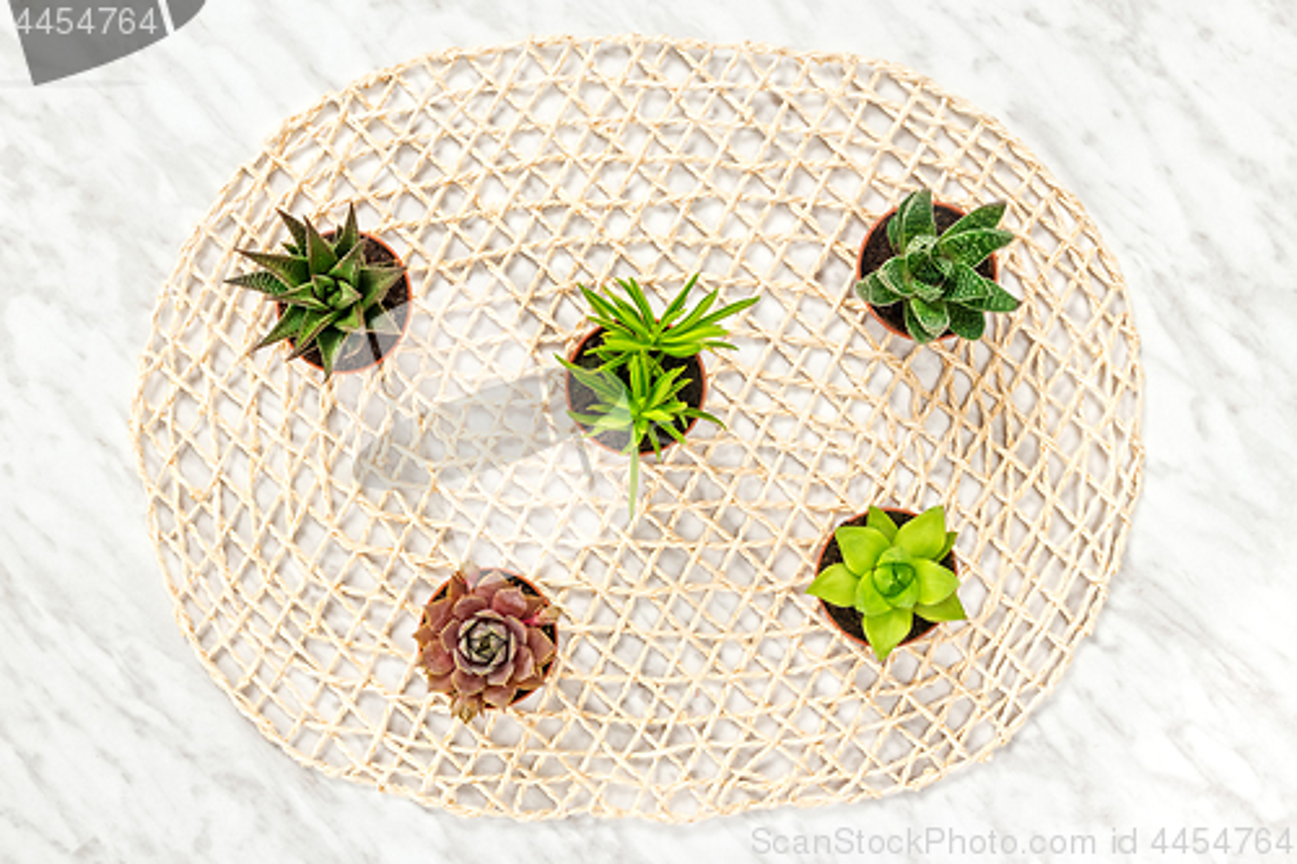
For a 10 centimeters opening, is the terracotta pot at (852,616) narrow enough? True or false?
true
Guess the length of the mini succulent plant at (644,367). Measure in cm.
approx. 9.4 centimeters
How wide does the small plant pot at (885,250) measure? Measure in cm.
approx. 5.6 centimeters
